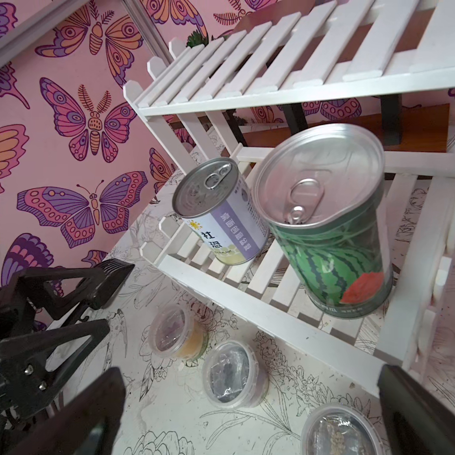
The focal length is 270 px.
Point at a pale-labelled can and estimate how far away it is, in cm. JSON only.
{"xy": [213, 194], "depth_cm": 25.1}
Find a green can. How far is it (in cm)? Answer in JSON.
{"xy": [318, 192], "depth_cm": 14.5}
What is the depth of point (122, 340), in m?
0.493
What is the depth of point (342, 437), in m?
0.232
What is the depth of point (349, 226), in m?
0.134
